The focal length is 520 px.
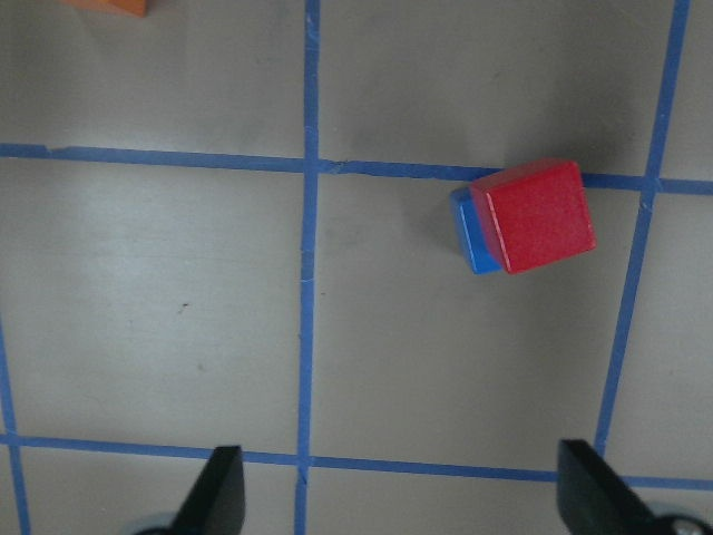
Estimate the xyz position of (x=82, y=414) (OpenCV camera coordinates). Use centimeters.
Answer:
(-22.6, 12.0, 42.4)

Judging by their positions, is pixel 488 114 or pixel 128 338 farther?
pixel 128 338

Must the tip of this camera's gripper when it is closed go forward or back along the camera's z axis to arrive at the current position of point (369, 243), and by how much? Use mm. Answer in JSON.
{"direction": "forward", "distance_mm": 218}

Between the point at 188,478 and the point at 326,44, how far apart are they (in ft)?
1.181

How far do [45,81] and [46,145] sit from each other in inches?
1.71

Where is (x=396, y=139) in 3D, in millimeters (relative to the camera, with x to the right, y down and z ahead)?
(26, -88, 359)

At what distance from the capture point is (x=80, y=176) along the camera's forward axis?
1.226ft

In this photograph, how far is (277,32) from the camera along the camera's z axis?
1.129ft

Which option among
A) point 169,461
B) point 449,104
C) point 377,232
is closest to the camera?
point 449,104

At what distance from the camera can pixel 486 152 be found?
0.359m

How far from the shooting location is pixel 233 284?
390 millimetres

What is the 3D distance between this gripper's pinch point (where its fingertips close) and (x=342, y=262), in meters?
0.232

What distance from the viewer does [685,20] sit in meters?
0.332

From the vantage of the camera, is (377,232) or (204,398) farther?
(204,398)

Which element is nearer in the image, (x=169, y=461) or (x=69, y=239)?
(x=69, y=239)

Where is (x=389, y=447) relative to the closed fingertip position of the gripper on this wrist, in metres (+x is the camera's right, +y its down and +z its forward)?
(0.013, 0.088, 0.260)

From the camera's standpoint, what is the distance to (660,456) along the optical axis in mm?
414

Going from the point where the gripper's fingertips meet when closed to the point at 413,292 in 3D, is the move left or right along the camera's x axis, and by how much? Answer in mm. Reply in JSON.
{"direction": "right", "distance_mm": 29}

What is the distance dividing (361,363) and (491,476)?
5.71 inches

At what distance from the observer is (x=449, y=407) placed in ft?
1.344

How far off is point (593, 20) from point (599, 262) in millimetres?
163

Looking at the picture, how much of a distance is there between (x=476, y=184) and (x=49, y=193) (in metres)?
0.304

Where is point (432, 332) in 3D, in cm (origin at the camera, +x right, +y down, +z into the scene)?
(5.6, 5.0, 39.4)

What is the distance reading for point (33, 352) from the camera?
41.1 centimetres

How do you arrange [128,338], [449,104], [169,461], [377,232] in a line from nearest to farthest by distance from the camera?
[449,104], [377,232], [128,338], [169,461]

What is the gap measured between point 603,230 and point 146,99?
0.333 m

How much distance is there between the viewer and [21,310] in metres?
0.402
